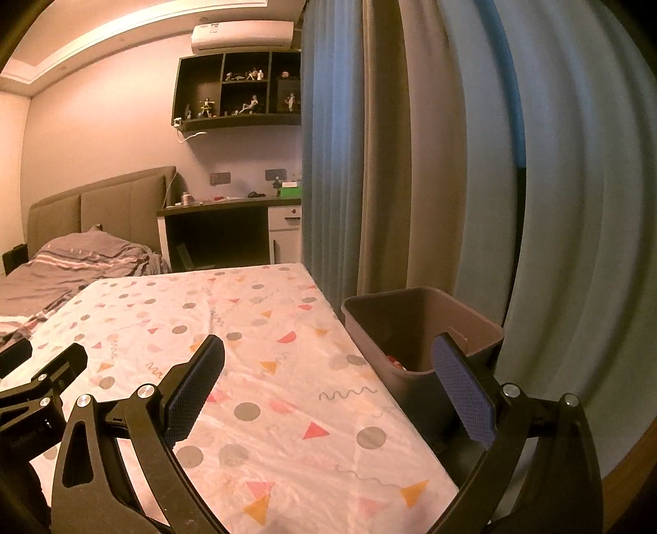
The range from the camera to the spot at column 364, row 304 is 47.5 centimeters.
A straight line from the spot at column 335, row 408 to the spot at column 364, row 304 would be 23.5 centimeters long.
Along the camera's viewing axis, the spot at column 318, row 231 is 116.2 centimeters out.
